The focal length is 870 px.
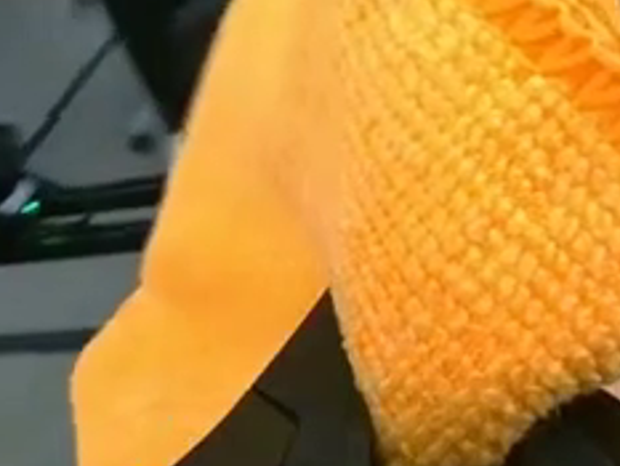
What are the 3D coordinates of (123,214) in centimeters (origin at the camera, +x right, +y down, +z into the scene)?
(-15.4, -1.7, 72.4)

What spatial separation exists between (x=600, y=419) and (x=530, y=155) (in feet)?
0.072

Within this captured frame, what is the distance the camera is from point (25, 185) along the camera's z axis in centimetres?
75.5

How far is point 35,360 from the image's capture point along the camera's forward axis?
205.0 centimetres

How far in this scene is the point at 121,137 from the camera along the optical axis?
104.74 inches

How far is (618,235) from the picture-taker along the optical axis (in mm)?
69

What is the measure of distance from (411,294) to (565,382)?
1.4cm

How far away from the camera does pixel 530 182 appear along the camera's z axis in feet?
0.230

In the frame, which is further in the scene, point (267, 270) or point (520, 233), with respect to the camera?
point (267, 270)

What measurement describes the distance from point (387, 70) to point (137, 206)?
2.179ft

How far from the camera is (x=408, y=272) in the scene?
73mm

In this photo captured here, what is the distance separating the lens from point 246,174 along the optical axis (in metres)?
0.121

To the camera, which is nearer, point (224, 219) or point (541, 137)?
point (541, 137)

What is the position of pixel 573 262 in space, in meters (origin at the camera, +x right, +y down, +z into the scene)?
(0.021, 0.002, 0.069)

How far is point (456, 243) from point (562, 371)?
13mm

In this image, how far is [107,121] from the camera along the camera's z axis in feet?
9.121

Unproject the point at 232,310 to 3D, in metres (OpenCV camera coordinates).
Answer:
(-0.011, 0.011, 0.125)

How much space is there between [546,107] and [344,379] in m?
0.029

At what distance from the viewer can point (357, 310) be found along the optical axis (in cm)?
7.7

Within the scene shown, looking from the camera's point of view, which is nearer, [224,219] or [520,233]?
[520,233]

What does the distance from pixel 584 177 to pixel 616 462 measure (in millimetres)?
22
